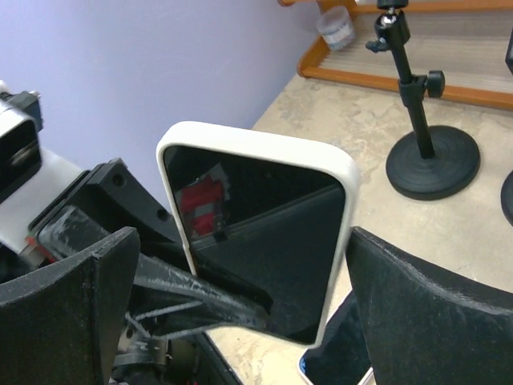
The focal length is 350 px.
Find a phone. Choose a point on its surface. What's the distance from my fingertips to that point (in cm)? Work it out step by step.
Where the fingertips would meet: pixel (241, 233), depth ≈ 15.0 cm
Phone: pixel (263, 188), depth ≈ 12.3 cm
Forward = object depth - fingertip depth = 12.3 - 15.0 = -2.7 cm
Right of the fingertips ≈ 0.8 cm
Down from the fingertips ≈ -1.9 cm
Distance = sqrt(forward^2 + right^2 + down^2) = sqrt((-2.7)^2 + 0.8^2 + (-1.9)^2) = 3.4 cm
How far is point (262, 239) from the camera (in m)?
0.145
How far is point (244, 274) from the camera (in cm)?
17.1
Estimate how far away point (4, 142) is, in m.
0.152
